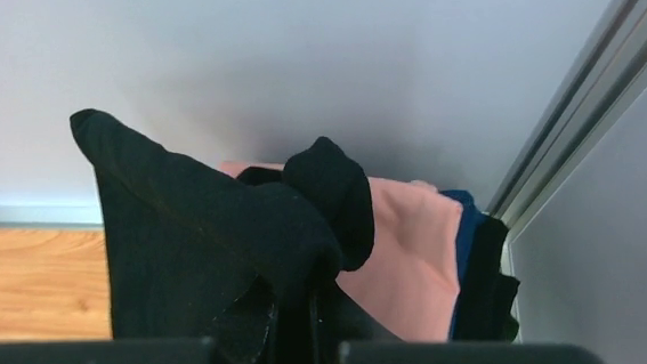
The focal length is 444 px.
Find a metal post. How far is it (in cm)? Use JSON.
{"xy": [591, 94], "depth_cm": 27.4}
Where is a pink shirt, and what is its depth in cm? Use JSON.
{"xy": [409, 259], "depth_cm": 32.2}
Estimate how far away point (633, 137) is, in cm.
25.4
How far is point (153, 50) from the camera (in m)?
0.294
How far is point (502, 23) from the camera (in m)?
0.253
